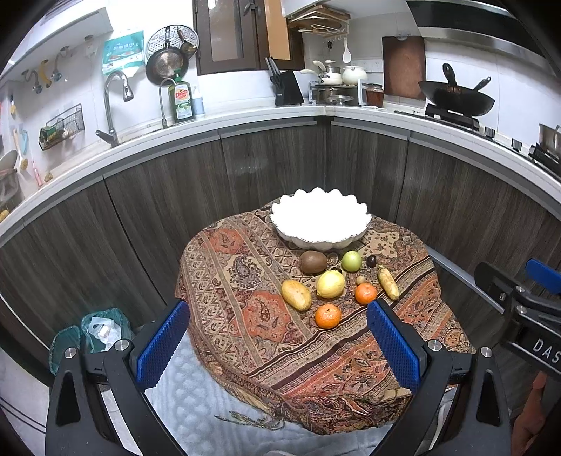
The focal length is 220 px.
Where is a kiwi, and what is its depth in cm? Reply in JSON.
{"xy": [313, 261], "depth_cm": 47.4}
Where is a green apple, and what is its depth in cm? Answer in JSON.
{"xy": [351, 261], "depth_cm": 47.1}
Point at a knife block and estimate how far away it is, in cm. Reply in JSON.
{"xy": [288, 87], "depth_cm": 105.3}
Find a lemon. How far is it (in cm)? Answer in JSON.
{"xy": [330, 284], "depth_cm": 40.7}
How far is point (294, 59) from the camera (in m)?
1.135
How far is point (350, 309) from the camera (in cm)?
40.1
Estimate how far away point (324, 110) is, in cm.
73.8
